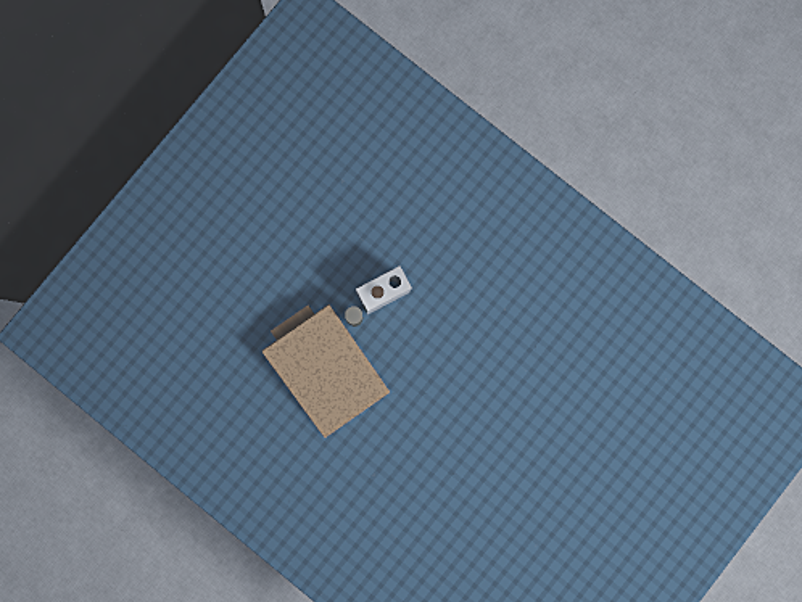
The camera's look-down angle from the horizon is 85°.
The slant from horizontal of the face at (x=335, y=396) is 16°.
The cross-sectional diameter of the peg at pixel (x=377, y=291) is 1.7 cm.
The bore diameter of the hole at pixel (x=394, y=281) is 1.7 cm.
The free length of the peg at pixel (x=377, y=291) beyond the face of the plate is 1.0 cm.
